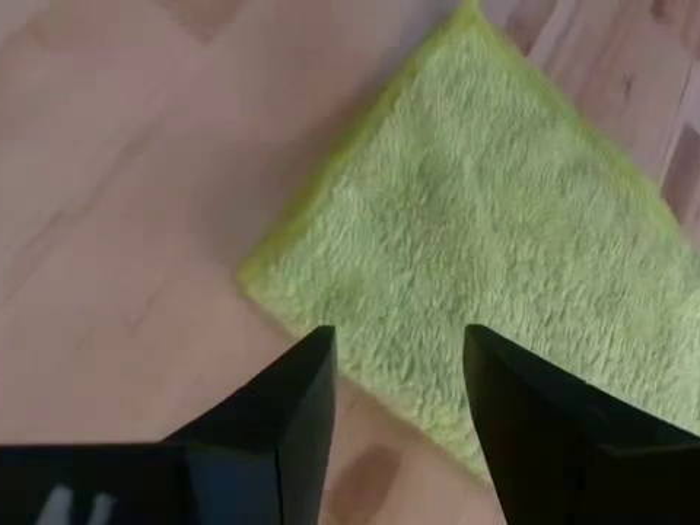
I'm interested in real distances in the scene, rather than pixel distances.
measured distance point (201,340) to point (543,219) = 0.14 meters
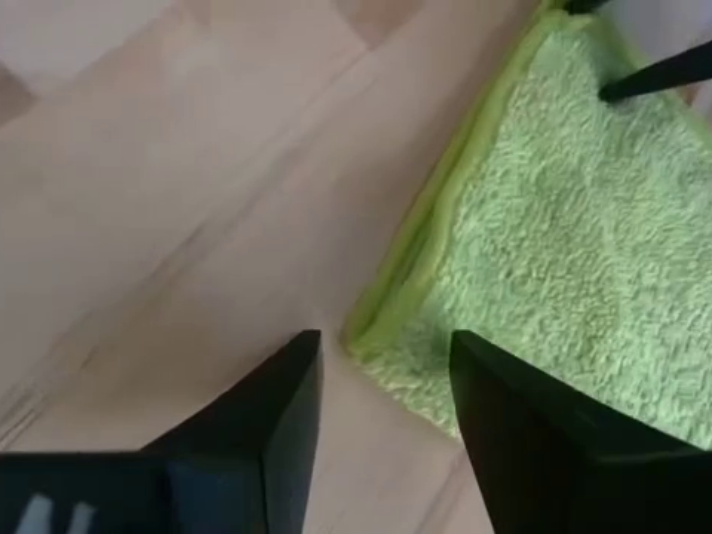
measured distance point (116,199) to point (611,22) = 0.16 meters
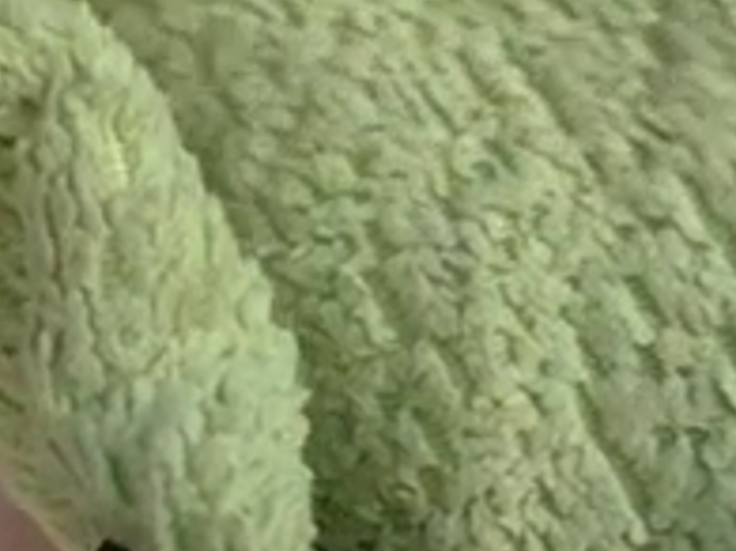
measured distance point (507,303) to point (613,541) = 0.02 meters
